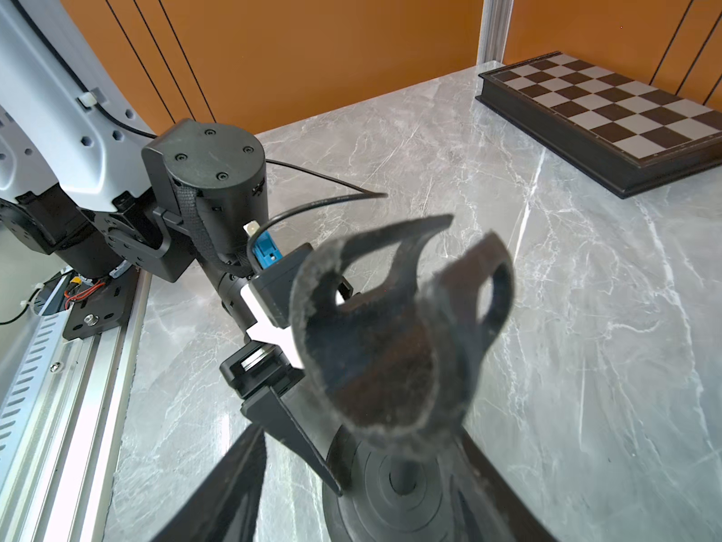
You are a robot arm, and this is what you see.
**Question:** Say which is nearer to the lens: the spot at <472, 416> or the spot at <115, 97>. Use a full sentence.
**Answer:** Of the spot at <472, 416> and the spot at <115, 97>, nearest the camera position is the spot at <115, 97>.

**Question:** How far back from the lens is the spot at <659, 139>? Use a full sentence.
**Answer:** The distance from the camera to the spot at <659, 139> is 35.7 cm.

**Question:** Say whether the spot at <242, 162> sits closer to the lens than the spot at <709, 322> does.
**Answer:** yes

